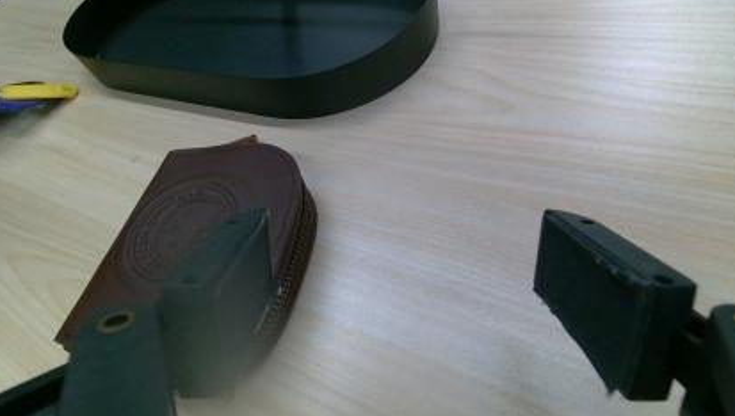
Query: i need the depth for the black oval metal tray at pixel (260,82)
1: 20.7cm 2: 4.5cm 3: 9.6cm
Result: 1
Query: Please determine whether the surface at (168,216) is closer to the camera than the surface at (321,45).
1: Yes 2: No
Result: 1
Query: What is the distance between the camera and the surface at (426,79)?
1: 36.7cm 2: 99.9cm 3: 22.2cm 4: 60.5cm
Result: 3
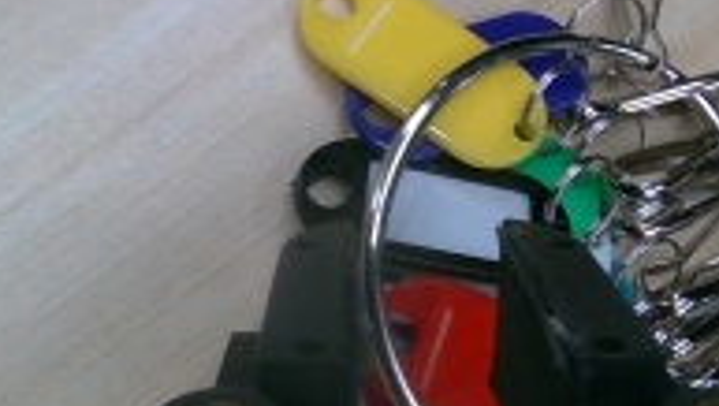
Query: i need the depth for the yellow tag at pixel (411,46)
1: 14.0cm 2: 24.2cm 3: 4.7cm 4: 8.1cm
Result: 1
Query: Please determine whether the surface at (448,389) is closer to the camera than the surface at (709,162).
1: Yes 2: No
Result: 1
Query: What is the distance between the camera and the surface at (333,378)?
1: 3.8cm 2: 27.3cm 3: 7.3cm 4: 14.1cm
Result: 3
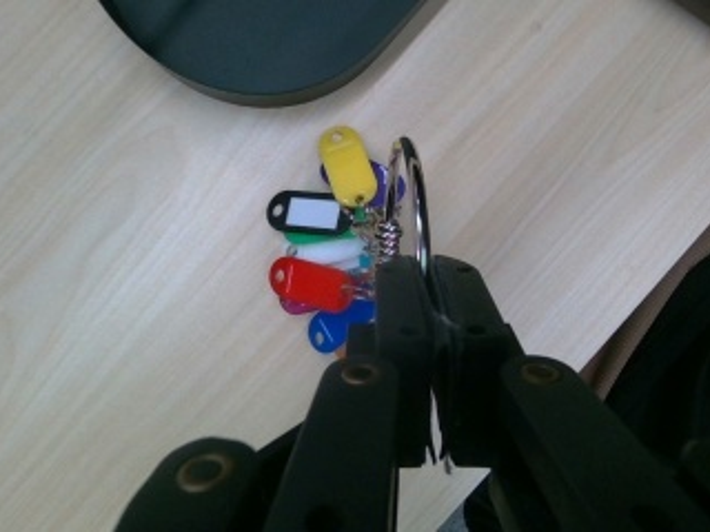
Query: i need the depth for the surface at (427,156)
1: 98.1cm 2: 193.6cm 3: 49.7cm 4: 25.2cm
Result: 4
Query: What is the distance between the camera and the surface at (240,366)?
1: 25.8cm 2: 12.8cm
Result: 1
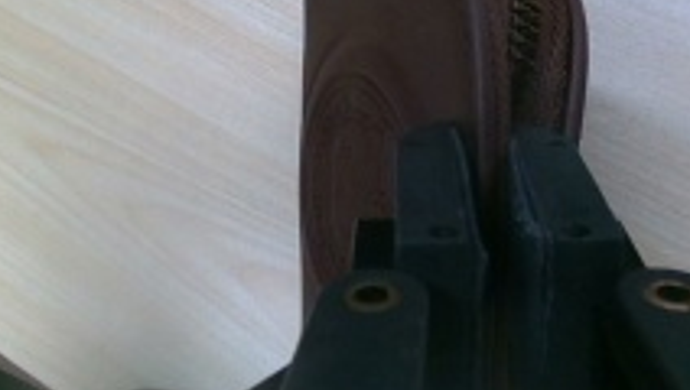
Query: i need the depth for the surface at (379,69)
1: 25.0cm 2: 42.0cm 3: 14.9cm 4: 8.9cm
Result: 3
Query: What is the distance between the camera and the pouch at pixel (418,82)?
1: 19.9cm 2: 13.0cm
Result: 2
